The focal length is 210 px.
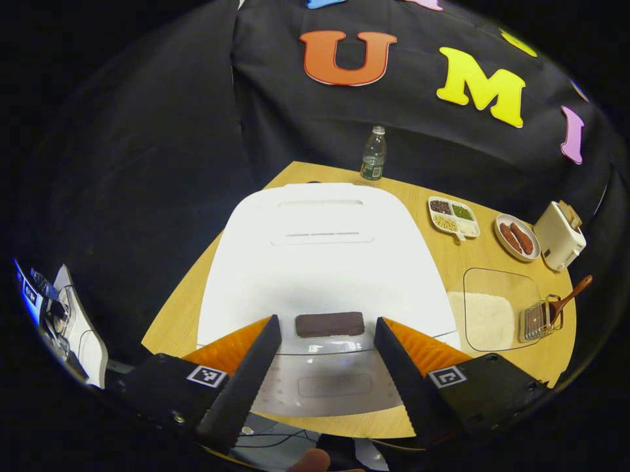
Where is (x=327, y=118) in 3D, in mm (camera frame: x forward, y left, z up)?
(600, -31, 449)

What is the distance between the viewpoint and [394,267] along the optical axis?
0.622 feet

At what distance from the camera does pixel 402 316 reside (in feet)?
0.498

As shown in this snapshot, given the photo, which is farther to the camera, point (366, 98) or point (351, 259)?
point (366, 98)

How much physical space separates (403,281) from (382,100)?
0.638 meters

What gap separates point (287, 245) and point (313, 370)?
0.448 feet

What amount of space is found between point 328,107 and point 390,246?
2.015ft

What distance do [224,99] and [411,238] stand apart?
0.774 metres

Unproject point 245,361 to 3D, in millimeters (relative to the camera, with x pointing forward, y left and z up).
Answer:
(89, 39, -76)

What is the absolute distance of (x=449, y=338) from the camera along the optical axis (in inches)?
5.10

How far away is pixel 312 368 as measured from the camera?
0.412 feet

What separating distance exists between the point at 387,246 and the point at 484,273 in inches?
12.77

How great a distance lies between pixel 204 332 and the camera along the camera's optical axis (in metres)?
0.141

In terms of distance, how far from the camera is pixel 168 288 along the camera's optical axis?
2.306 ft

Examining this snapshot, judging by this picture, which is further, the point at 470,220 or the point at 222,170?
the point at 222,170

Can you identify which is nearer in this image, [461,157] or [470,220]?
[470,220]

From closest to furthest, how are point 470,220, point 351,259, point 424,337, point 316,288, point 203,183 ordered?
point 424,337 → point 316,288 → point 351,259 → point 470,220 → point 203,183

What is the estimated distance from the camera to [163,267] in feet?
2.144

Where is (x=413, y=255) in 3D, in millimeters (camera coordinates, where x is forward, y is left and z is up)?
(198, -101, -23)

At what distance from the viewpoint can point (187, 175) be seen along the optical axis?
0.596 m

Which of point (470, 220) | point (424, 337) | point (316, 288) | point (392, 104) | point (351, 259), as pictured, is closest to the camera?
point (424, 337)

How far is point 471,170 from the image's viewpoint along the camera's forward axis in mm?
550

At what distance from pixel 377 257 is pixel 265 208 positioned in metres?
0.152
